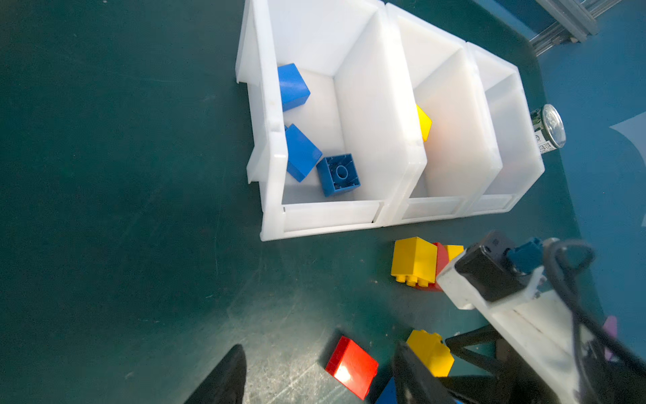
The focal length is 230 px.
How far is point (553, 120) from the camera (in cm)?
38.7
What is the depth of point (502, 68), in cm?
30.0
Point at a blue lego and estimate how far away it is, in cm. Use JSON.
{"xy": [294, 91], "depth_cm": 21.3}
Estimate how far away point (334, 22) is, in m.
0.201
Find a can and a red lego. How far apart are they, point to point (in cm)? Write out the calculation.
Can: at (546, 118), depth: about 37.6 cm
Red lego: at (353, 366), depth: about 19.8 cm
Difference across the image: about 44.3 cm
Depth difference = 37.6 - 19.8 = 17.8 cm
Straight-line distance = sqrt(difference across the image^2 + depth difference^2) = sqrt(44.3^2 + 17.8^2) = 47.7 cm
